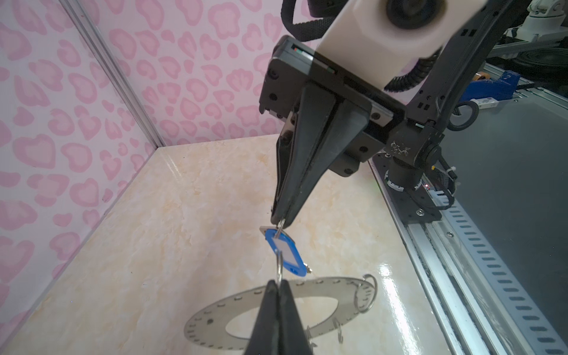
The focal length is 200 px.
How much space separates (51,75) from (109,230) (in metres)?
0.373

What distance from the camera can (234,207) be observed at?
0.484m

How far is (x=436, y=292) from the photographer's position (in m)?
0.308

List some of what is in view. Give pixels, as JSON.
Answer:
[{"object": "blue-tagged keys", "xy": [284, 251]}]

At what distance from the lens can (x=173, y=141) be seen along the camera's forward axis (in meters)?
0.795

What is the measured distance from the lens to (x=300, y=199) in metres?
0.116

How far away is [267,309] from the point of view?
0.073 meters

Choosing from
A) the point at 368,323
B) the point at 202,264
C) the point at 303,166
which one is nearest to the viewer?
the point at 303,166

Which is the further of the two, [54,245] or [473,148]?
[473,148]

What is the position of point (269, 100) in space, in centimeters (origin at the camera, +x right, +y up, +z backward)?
(-0.5, 5.7, -15.6)

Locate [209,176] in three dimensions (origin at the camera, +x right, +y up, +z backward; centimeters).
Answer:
(-19.6, 0.2, -58.2)

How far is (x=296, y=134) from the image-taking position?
12.0 cm

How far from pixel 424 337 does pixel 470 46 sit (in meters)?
0.390

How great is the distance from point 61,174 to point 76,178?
3.2cm

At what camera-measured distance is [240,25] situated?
55.1 centimetres

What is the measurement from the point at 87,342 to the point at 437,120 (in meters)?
0.670

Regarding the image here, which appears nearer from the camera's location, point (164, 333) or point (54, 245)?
point (164, 333)

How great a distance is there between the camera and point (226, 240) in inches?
16.69
